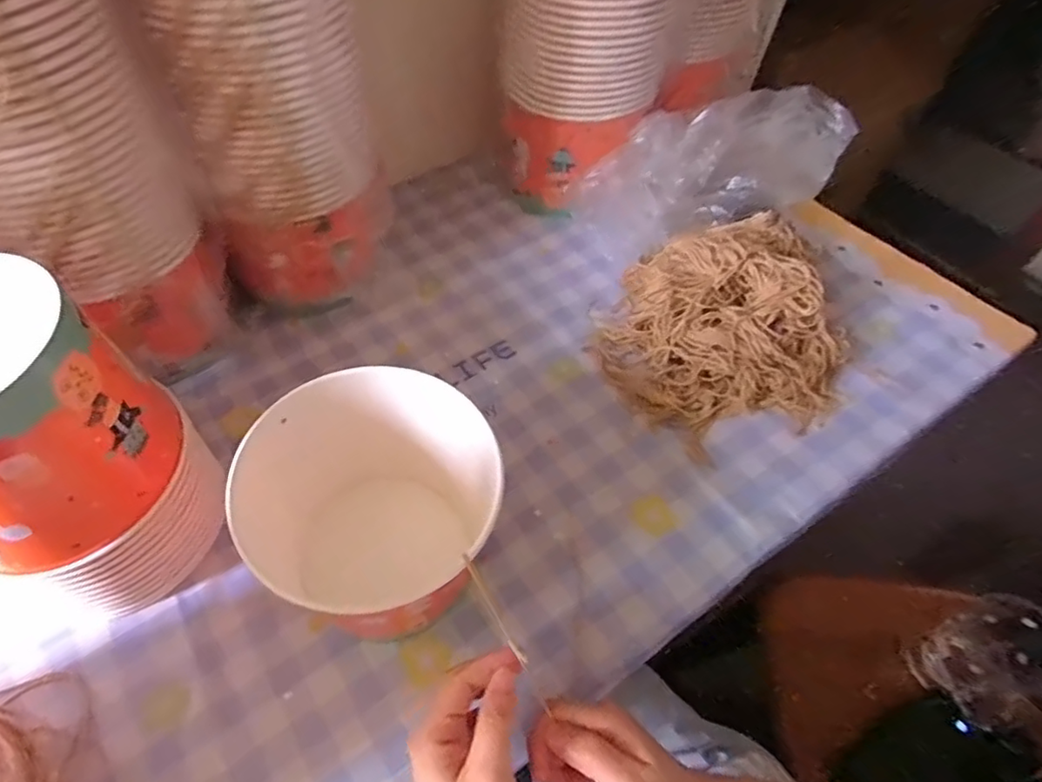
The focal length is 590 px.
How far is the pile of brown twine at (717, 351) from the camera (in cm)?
55.1
